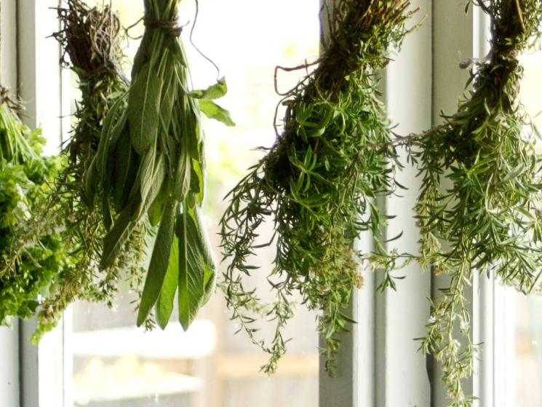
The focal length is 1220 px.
**Question:** Tell me how far into the scene the tied bunch of greenery at (323, 172) sits, measured from the camera.
**Answer:** 763 millimeters

**Question:** How far is the surface at (346, 213) from me, looking through this camera?
**Answer:** 756 millimeters

**Question:** Taking depth into account, what's the distance between the green leaf at (193, 267) and the surface at (239, 241)?
**Answer:** 35 millimeters

